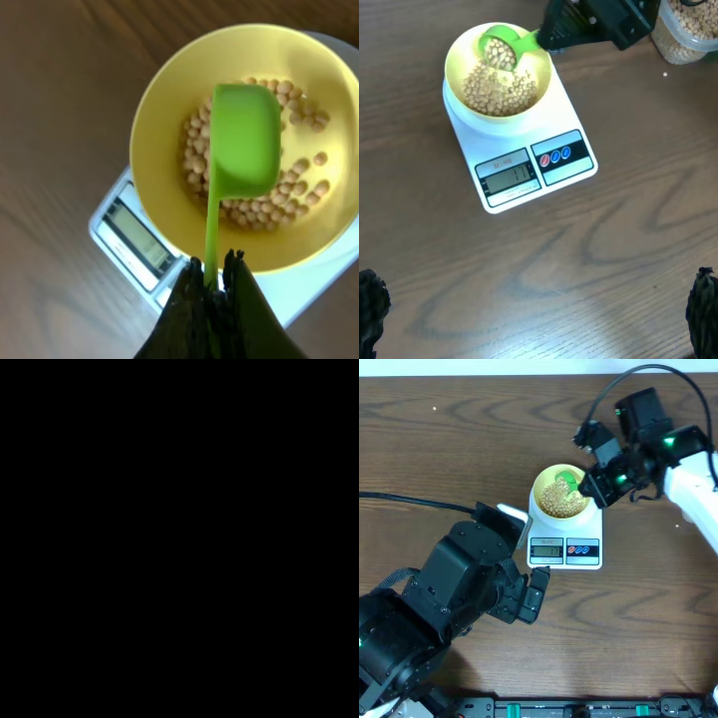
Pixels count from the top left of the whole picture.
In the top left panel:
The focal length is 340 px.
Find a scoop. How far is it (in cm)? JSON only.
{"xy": [245, 137], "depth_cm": 11.1}
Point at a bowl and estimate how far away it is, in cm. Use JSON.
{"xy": [345, 140], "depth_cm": 17.3}
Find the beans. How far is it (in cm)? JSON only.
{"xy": [290, 206], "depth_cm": 18.6}
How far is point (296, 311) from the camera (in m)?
0.209
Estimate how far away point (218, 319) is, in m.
0.070
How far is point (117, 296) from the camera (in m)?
0.274
